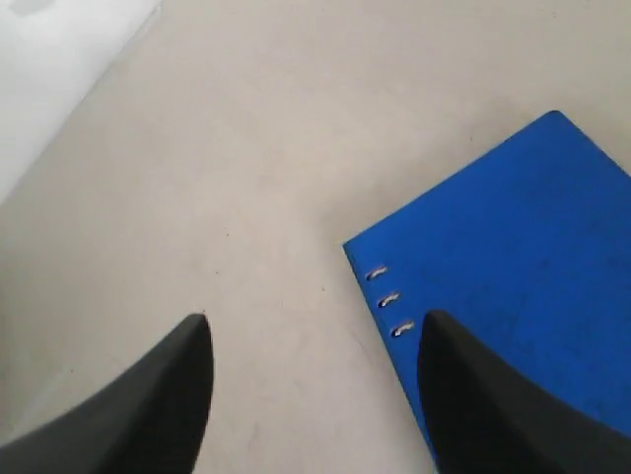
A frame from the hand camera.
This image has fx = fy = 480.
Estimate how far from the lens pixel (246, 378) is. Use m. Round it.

0.35

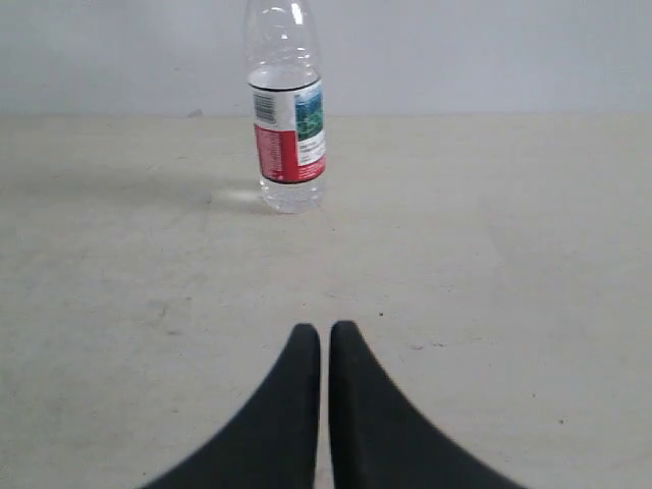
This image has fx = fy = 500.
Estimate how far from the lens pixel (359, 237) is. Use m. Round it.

0.47

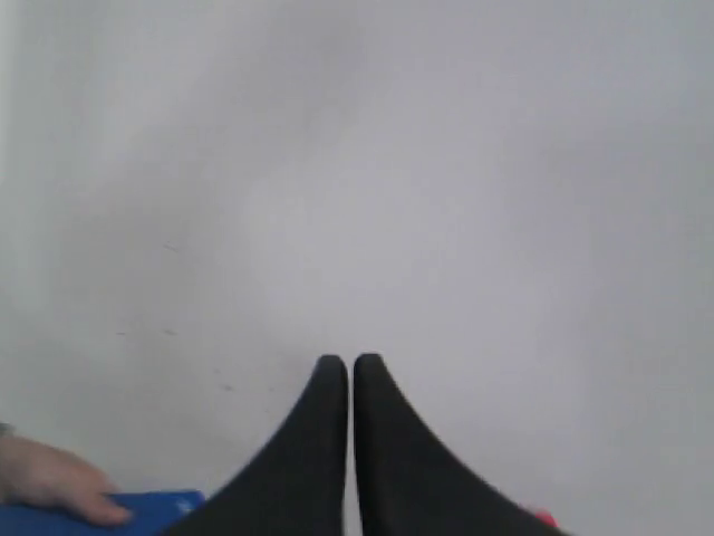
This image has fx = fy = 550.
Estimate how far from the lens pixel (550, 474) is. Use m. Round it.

0.68

